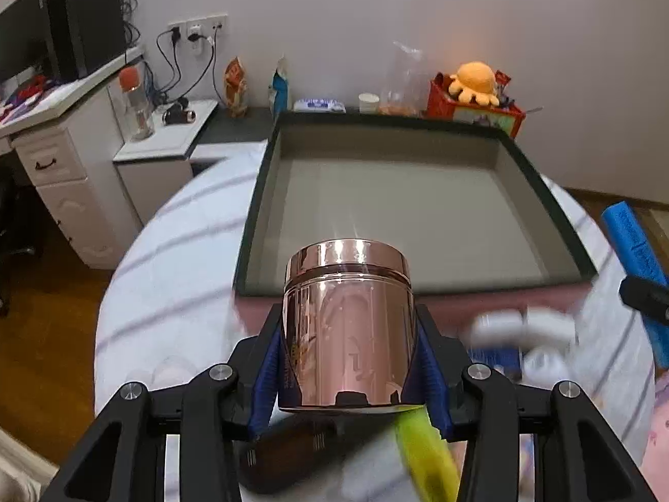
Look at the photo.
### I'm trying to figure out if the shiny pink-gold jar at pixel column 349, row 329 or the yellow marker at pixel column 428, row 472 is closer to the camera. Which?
the shiny pink-gold jar

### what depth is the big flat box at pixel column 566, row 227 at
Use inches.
about 9 inches

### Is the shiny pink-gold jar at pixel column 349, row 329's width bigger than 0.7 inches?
yes

